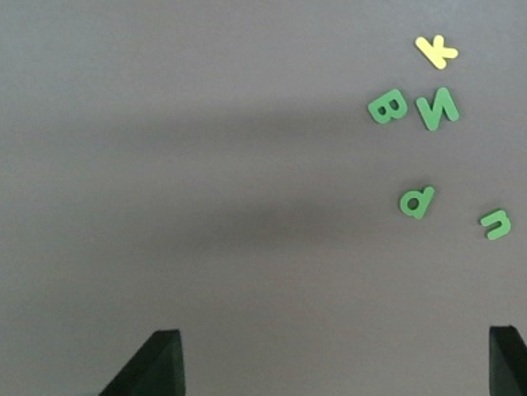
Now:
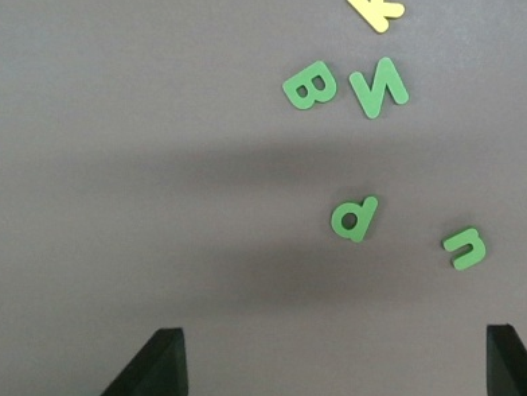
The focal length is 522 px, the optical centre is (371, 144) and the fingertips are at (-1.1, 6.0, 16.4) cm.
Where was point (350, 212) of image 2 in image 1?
[414, 197]
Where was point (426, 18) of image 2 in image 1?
[474, 58]
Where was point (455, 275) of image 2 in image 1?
[487, 243]
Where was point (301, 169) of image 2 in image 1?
[379, 165]
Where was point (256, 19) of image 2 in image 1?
[348, 58]
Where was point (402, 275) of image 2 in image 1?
[449, 243]
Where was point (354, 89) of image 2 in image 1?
[419, 109]
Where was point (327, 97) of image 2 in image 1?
[400, 115]
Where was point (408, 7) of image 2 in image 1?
[460, 51]
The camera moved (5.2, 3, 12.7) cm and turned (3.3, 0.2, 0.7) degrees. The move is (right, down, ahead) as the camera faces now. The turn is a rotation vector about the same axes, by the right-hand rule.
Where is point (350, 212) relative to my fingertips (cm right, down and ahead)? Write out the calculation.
Match in image 1: (414, 197)
Lens distortion: small
With the camera's turn undone = (414, 197) rotated by (-3.3, -0.2, -0.7) degrees = (413, 227)
Parallax in x = 413 - 350 = 63 px
Pixels from centre = 413 - 371 = 42 px
Depth = (focal length × move right - pixels from centre × move ahead) / parallax = (522 × 5.2 - 42 × 12.7) / 63 = (2714.4 - 533.4) / 63 = 2181 / 63 = 34.6 cm
Right of the camera = (x - centre x) × depth / focal length = (350 - 371) × 34.6 / 522 = -1.4 cm
Down from the camera = (y - centre y) × depth / focal length = (212 - 144) × 34.6 / 522 = 4.5 cm
Offset = (right, down, depth) - fingertips = (-1.4, 4.5, 34.6) - (-1.1, 6.0, 16.4) = (-0.3, -1.5, 18.2) cm
If I closed now, would that point be between the fingertips? no
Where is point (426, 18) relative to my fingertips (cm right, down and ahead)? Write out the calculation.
Match in image 1: (474, 58)
Lens distortion: small
With the camera's turn undone = (474, 58) rotated by (-3.3, -0.2, -0.7) degrees = (470, 87)
Parallax in y = 87 - 18 = 69 px
Pixels from centre = 87 - 144 = -57 px
Depth = (focal length × move down - pixels from centre × move ahead) / parallax = (522 × 3 - (-57) × 12.7) / 69 = (1566 - (-723.9)) / 69 = 2289.9 / 69 = 33.2 cm
Right of the camera = (x - centre x) × depth / focal length = (426 - 371) × 33.2 / 522 = 3.5 cm
Down from the camera = (y - centre y) × depth / focal length = (18 - 144) × 33.2 / 522 = -8.0 cm
Offset = (right, down, depth) - fingertips = (3.5, -8.0, 33.2) - (-1.1, 6.0, 16.4) = (4.6, -14.0, 16.8) cm
If I closed now, would that point be between the fingertips? no
